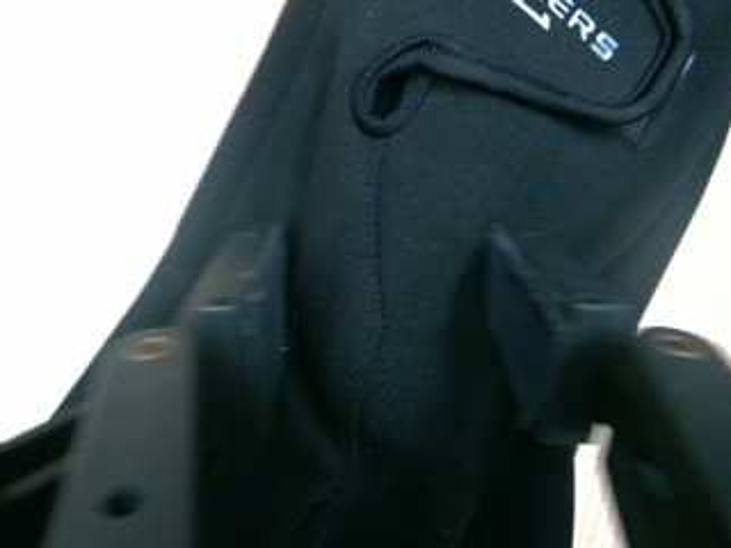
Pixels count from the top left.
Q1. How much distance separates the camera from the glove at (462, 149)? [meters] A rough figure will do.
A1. Roughly 0.10 m

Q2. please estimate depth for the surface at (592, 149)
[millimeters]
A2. Roughly 103 mm

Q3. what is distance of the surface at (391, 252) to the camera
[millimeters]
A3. Roughly 96 mm

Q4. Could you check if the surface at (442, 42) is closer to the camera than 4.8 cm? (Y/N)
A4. N

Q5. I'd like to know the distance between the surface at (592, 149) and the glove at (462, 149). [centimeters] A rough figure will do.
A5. Roughly 3 cm

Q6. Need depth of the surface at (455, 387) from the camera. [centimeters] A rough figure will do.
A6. Roughly 10 cm

